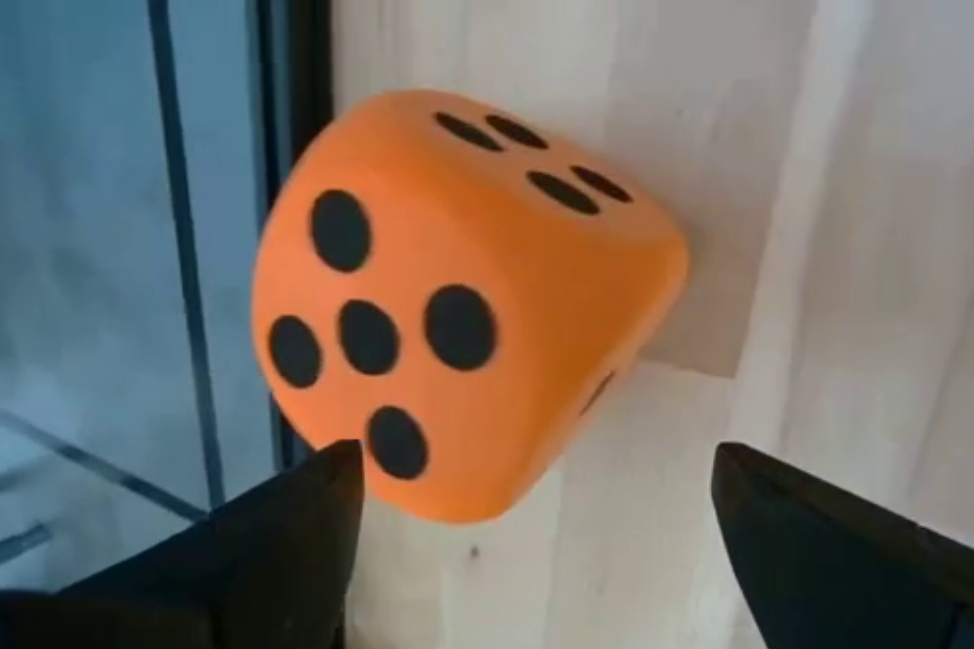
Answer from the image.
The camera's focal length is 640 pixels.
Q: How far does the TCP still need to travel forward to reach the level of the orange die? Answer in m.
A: 0.029 meters
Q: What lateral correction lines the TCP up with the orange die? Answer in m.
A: 0.011 meters left
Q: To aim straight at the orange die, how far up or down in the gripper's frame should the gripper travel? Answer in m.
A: 0.029 meters up
